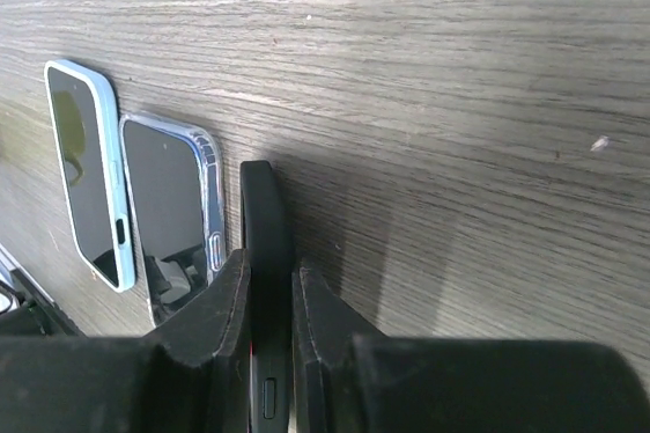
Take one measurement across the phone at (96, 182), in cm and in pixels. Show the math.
True span ~ 15.3 cm
Endpoints: (75, 64), (115, 289)
Span in pixels = sqrt((115 - 75)**2 + (289 - 64)**2) = 229 px
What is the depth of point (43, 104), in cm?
34.6
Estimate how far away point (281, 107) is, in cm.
17.0
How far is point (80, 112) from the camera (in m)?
0.271
